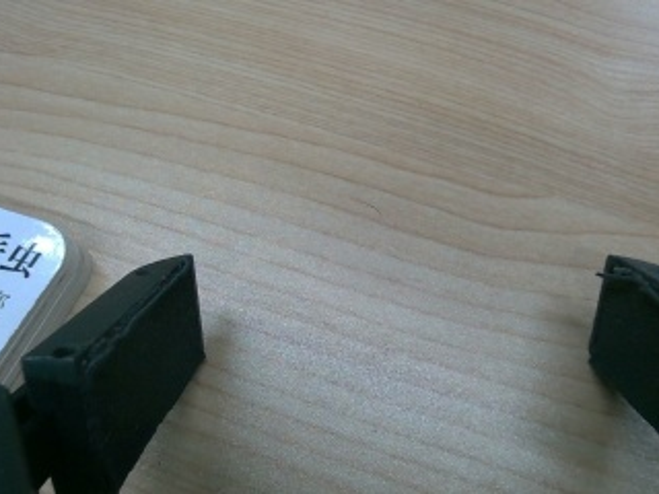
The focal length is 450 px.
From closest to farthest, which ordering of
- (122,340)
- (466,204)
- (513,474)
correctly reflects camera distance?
(122,340), (513,474), (466,204)

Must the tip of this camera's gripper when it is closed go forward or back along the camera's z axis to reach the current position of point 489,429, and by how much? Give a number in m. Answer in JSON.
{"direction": "back", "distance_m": 0.023}

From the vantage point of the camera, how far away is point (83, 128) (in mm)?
132

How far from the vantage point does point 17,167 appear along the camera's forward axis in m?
0.127

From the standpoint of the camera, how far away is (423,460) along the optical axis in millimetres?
87

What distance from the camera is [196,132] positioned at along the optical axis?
129mm

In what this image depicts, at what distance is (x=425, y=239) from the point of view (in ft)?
0.357

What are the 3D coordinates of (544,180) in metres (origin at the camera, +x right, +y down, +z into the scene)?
(0.057, -0.018, 0.115)

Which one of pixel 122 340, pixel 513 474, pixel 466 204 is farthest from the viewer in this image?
pixel 466 204

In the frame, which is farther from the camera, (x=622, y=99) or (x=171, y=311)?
(x=622, y=99)

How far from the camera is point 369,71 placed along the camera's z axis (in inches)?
5.39

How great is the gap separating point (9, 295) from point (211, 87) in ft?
0.254

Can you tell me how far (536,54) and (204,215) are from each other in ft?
0.368

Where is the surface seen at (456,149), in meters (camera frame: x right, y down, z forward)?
(0.035, -0.027, 0.121)

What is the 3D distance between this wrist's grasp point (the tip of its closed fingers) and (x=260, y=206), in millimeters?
38

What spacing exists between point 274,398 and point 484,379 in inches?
1.75

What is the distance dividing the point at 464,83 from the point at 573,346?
0.082 metres

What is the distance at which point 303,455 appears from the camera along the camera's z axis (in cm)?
8.9

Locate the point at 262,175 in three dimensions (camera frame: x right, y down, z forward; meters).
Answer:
(-0.018, -0.019, 0.121)

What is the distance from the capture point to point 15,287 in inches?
3.84

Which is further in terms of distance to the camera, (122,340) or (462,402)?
(462,402)

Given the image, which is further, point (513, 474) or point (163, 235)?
point (163, 235)

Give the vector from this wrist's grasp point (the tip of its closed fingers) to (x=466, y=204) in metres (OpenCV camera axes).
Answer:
(0.019, -0.017, 0.001)

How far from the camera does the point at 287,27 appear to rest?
14.8cm

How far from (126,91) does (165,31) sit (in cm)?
2.8

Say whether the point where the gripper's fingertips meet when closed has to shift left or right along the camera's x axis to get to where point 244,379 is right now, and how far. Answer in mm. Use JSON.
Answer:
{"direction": "left", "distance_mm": 34}
